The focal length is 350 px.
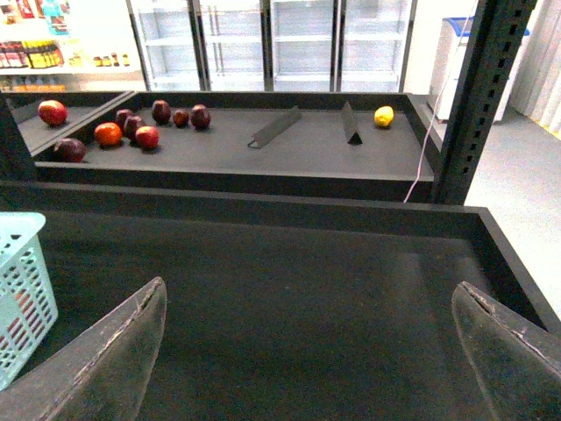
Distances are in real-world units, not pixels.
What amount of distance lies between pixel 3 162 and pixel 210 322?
71.1 cm

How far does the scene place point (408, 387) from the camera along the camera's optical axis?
479 mm

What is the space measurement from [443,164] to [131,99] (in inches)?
50.60

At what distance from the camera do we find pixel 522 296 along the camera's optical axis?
0.539 metres

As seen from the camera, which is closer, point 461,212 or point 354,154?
point 461,212

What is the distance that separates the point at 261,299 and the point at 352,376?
7.87 inches

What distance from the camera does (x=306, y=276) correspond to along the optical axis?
660 mm

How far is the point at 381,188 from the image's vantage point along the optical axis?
32.38 inches

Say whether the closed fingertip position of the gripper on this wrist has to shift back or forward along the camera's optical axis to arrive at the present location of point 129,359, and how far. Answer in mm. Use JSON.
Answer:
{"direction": "back", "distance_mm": 23}

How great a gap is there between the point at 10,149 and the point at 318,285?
814 mm

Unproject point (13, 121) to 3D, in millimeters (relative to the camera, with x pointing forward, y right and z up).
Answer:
(845, -653, 228)

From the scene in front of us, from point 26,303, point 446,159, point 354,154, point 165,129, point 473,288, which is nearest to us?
point 473,288

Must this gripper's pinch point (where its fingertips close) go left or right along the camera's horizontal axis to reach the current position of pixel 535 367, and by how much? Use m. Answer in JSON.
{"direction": "right", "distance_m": 0.044}

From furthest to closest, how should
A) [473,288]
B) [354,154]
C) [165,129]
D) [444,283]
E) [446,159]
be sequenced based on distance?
[165,129]
[354,154]
[446,159]
[444,283]
[473,288]

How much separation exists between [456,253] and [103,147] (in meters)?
1.124

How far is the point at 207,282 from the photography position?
2.133ft

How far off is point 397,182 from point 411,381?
0.458 metres

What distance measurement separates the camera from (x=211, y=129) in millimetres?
1316

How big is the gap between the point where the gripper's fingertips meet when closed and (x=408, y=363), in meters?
0.485

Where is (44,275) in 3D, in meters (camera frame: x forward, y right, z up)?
(0.532, -0.364, -0.094)

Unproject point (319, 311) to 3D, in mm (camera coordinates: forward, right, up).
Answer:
(590, 66, -164)

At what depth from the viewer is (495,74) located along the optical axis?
582 mm

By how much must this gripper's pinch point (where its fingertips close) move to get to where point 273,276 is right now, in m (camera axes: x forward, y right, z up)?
(0.560, -0.021, -0.095)

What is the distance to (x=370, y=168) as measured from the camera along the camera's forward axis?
39.68 inches

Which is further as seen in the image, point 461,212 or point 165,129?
point 165,129

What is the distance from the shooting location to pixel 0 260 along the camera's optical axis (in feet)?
1.463

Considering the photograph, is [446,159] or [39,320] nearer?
[39,320]
